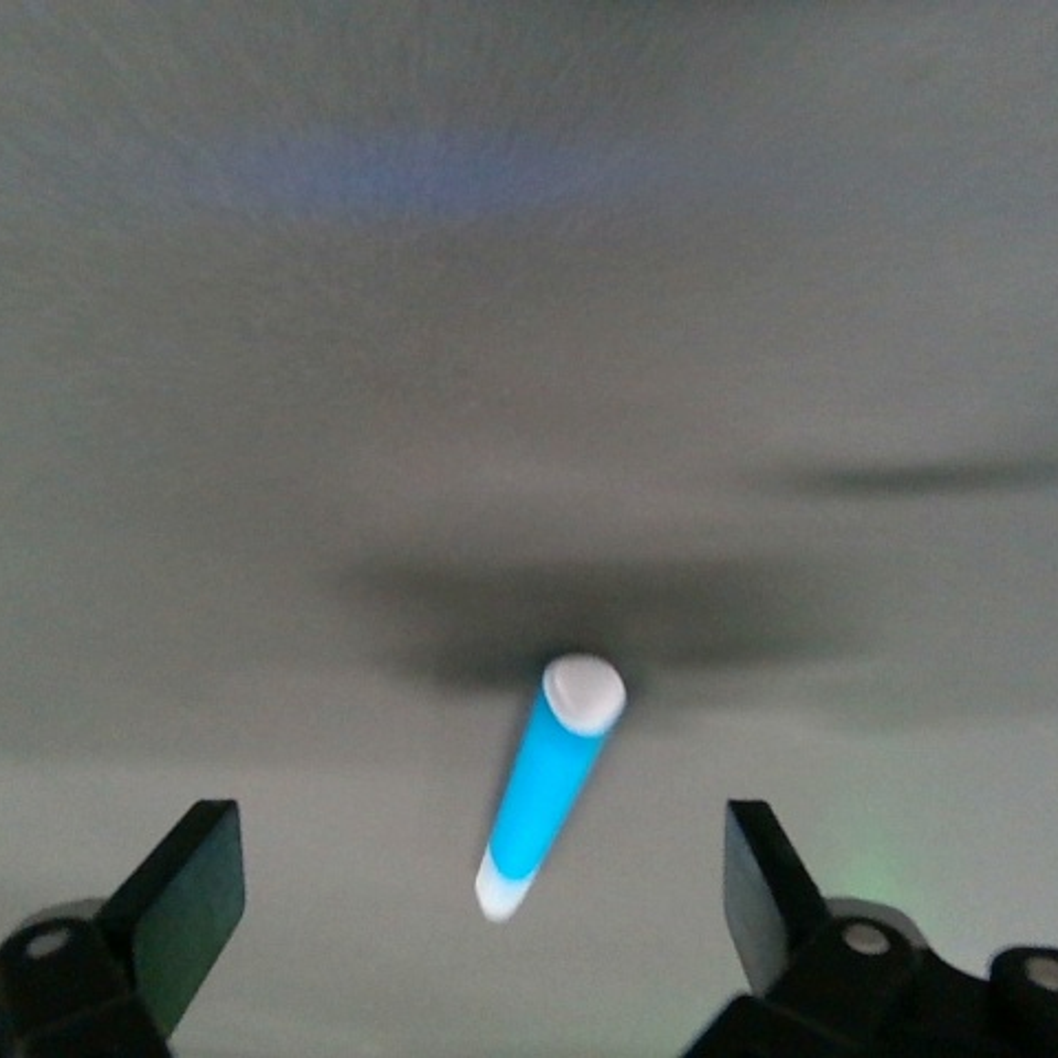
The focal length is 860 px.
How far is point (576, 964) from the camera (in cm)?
31.5
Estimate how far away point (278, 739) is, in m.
0.20
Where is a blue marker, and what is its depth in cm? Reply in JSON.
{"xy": [583, 695], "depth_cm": 15.3}
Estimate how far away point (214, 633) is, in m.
0.16
